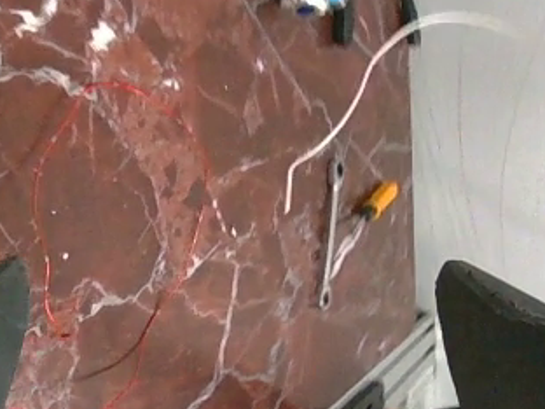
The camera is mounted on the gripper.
**Let me know the depth of the spot at column 393, row 401.**
~79.2 cm.

**between the spot at column 533, row 126 and the spot at column 217, row 107 which is further from camera**
The spot at column 533, row 126.

**Report the depth value at the spot at column 259, row 126.**
~52.4 cm.

**Which has more distance from the camera: the spot at column 236, row 156 or the spot at column 301, row 131?**
The spot at column 301, row 131.

**I'm checking: the spot at column 250, row 242 further than 100 cm from the camera? (Y/N)**
N.

